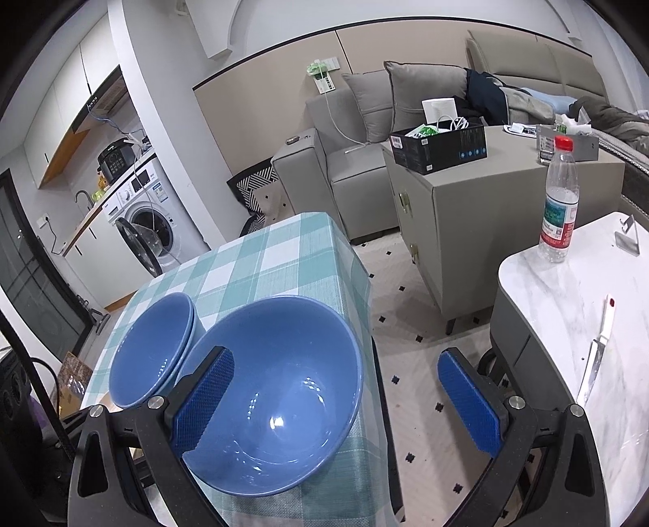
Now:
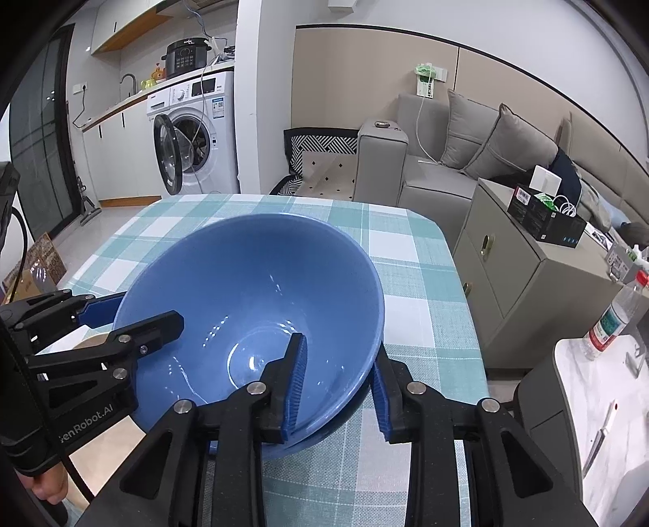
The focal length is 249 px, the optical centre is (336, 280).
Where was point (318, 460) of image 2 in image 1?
hidden
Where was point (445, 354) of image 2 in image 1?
hidden
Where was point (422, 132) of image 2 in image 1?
[341, 124]
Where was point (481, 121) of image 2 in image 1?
[382, 86]
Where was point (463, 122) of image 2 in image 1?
[368, 96]
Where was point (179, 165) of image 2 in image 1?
[150, 253]
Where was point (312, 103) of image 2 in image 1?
[239, 146]
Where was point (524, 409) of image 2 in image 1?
[501, 346]
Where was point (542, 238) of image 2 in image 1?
[429, 169]
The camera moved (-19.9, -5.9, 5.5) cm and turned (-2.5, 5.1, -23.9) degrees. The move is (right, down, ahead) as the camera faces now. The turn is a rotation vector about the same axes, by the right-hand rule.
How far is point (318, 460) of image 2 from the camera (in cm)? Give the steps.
Same point in image 1: hidden, so can't triangulate
Depth by eye ≈ 15.9 cm
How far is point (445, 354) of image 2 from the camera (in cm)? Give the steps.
Same point in image 1: hidden, so can't triangulate
Depth by eye ≈ 24.1 cm
